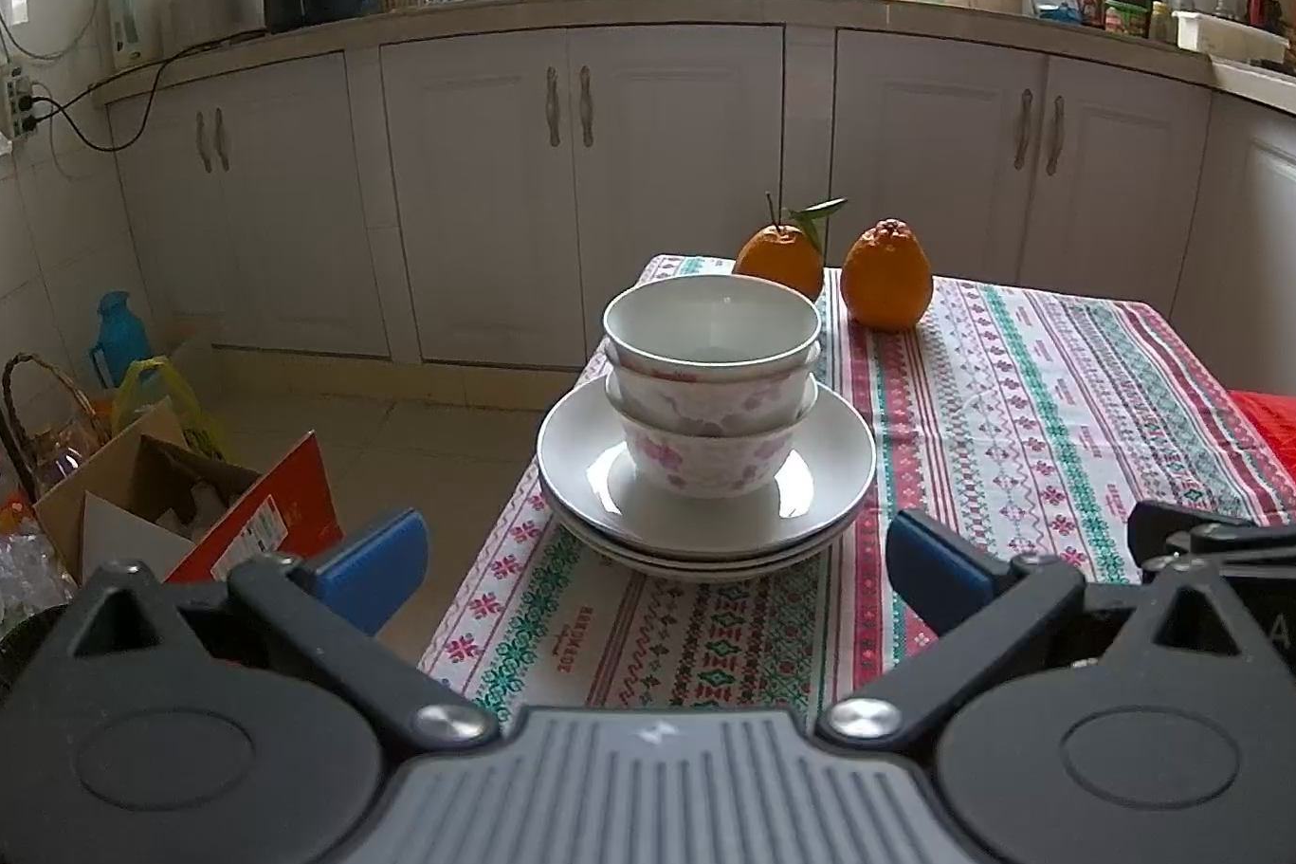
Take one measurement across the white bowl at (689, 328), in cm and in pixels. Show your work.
Actual span: about 10.8 cm
Edge pixels: (604, 330), (818, 325)
Span in the image = sqrt((818 - 604)^2 + (330 - 325)^2) = 214 px
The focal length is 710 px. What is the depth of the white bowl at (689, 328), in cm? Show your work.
Distance = focal length * actual span / span in the image = 710 * 10.8 / 214 = 35.8 cm
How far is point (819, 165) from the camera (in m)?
1.17
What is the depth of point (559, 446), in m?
0.38
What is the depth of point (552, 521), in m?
0.38
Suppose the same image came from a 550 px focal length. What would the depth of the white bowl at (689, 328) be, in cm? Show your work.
Distance = focal length * actual span / span in the image = 550 * 10.8 / 214 = 27.8 cm
